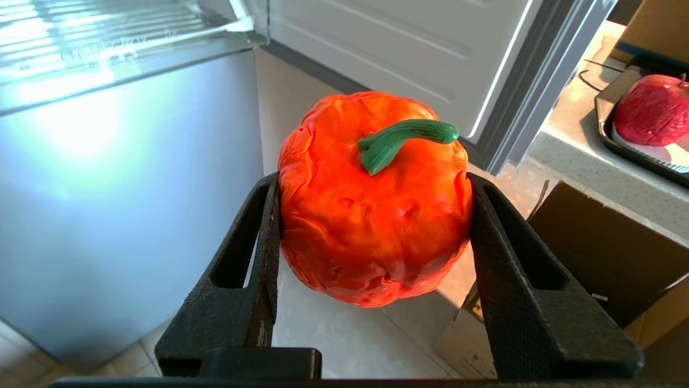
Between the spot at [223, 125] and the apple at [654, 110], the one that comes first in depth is the apple at [654, 110].
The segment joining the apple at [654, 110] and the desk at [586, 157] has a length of 9 cm.
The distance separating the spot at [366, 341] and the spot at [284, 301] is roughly 28 cm.
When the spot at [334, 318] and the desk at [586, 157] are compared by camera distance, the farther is the spot at [334, 318].
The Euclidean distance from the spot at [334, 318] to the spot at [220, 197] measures 51 cm.
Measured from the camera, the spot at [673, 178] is 38 cm away.
